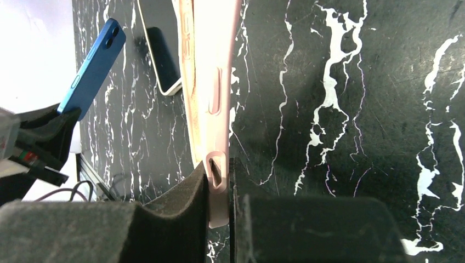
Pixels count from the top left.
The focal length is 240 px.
need width of the phone located at (x=107, y=46)
[cm] -> Side to side, the width of the phone located at (x=107, y=46) is about 3.6 cm.
Looking at this photo, what's the depth of the phone located at (x=107, y=46) in cm? -> The phone located at (x=107, y=46) sits 31.2 cm from the camera.
How long is the phone located at (x=107, y=46) please in cm? -> Lengthwise, the phone located at (x=107, y=46) comes in at around 12.7 cm.
